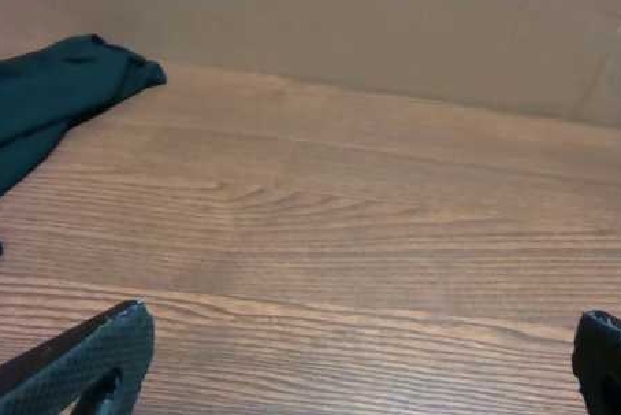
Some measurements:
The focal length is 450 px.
Operator: gripper pushed 10 centimeters where it points... still short of the black garment near [7, 104]? True or false?
Robot: True.
Operator: Give the horizontal offset in the image from the fingertips to the black garment near [7, 104].
Robot: Left by 31.1 centimeters.
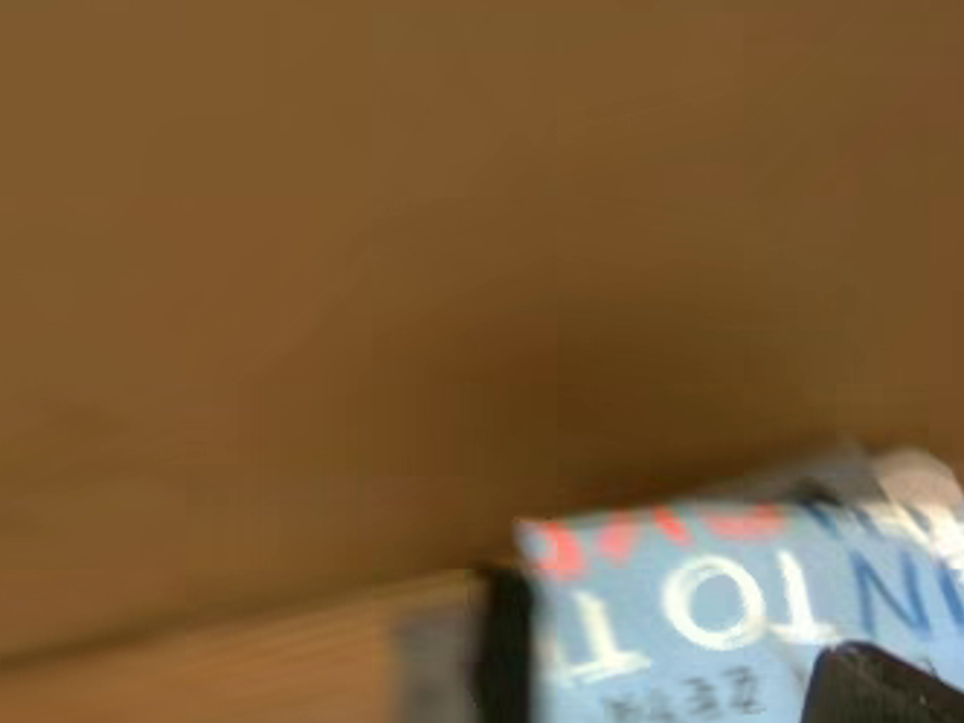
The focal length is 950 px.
Operator: gripper pushed 10 centimeters where it points... still short of the light blue T-shirt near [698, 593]? True or false?
Robot: True.
Operator: Give the horizontal offset in the image from the fingertips to the light blue T-shirt.
Robot: Right by 13.9 centimeters.
